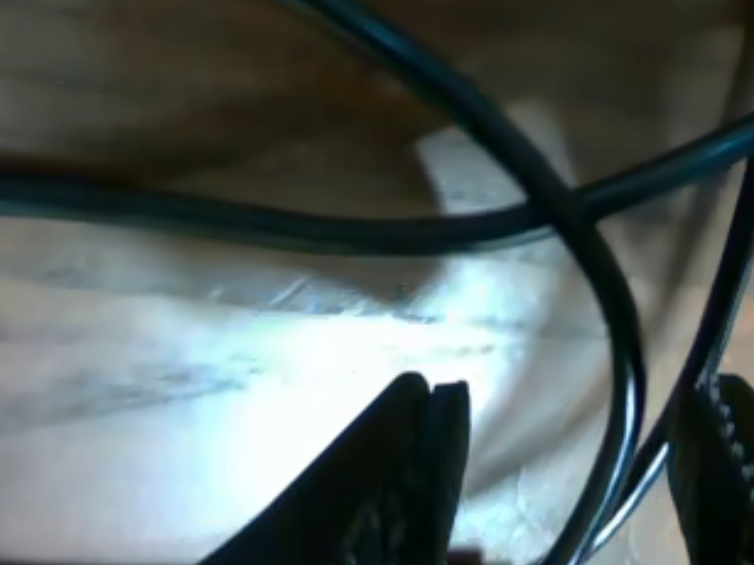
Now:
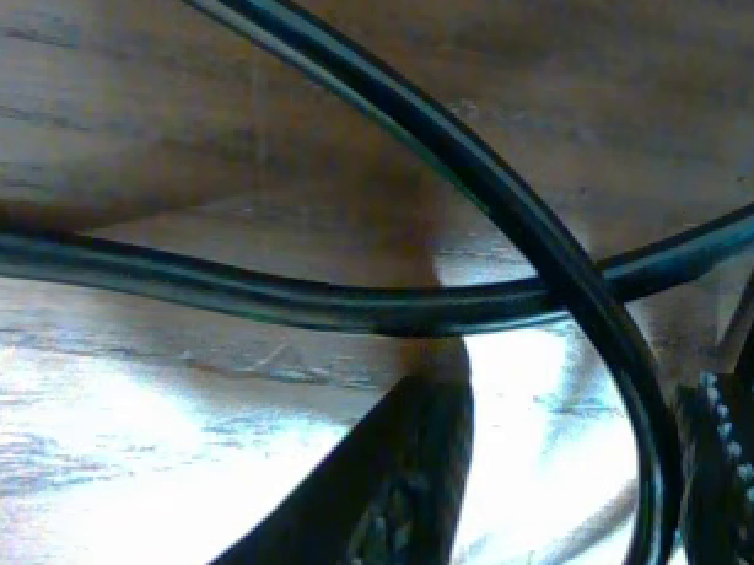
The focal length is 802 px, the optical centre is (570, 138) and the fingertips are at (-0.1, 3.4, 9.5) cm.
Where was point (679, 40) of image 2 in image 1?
[640, 8]
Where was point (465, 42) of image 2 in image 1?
[458, 14]
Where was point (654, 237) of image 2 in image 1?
[620, 165]
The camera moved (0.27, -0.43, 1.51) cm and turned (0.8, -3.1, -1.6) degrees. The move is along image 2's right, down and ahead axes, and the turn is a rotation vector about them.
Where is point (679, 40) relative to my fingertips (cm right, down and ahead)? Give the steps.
Same point in image 1: (640, 8)
Lens distortion: small
Without the rotation = (640, 8) rotated by (-0.8, 3.1, 1.6) degrees = (687, 21)
Shift in y = 21 - 40 = -19 px
Pixels from centre = 21 - 138 = -117 px
Depth = (focal length * move down - pixels from centre * move ahead) / shift = (802 * (-0.43) - (-117) * 1.51) / (-19) = (-344.86 - (-176.67)) / (-19) = -168.19 / (-19) = 8.9 cm
Right of the camera = (x - centre x) * depth / focal length = (679 - 570) * 8.9 / 802 = 1.2 cm
Down from the camera = (y - centre y) * depth / focal length = (40 - 138) * 8.9 / 802 = -1.1 cm
From the fingertips = (right, down, depth) - fingertips = (1.2, -1.1, 8.9) - (-0.1, 3.4, 9.5) = (1.3, -4.5, -0.6) cm
Would the fingertips close on that exact spot? no
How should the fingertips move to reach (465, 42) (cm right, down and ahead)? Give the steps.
Same point in image 1: (458, 14)
Lens distortion: small
Without the rotation = (458, 14) rotated by (-0.8, 3.1, 1.6) degrees = (505, 24)
Shift in x = 505 - 465 = 40 px
Pixels from centre = 505 - 570 = -65 px
Depth = (focal length * move right - pixels from centre * move ahead) / shift = (802 * 0.27 - (-65) * 1.51) / 40 = (216.54 - (-98.15)) / 40 = 314.69 / 40 = 7.9 cm
Right of the camera = (x - centre x) * depth / focal length = (465 - 570) * 7.9 / 802 = -1.0 cm
Down from the camera = (y - centre y) * depth / focal length = (42 - 138) * 7.9 / 802 = -0.9 cm
From the fingertips = (right, down, depth) - fingertips = (-1.0, -0.9, 7.9) - (-0.1, 3.4, 9.5) = (-0.9, -4.3, -1.6) cm
Would the fingertips close on that exact spot? no
